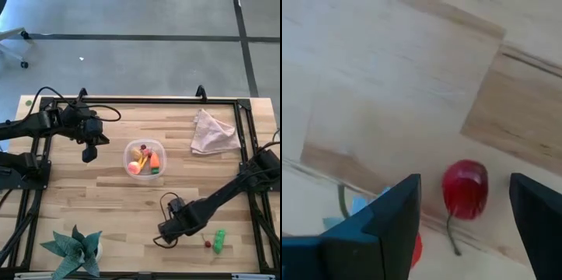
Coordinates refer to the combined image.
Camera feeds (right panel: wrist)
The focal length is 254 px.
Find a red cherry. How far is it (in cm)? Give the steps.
Location: (465, 187)
Opposite edges: (448, 208), (485, 205)
Apparent span = √((485 − 448)² + (208 − 205)²) = 37 px
True span ≈ 1.5 cm
Distance = focal length × true span ÷ apparent span = 254 × 1.5 ÷ 37 = 10.3 cm
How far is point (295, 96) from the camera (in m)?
0.098
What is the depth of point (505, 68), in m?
0.091
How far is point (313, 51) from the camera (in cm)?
9.2
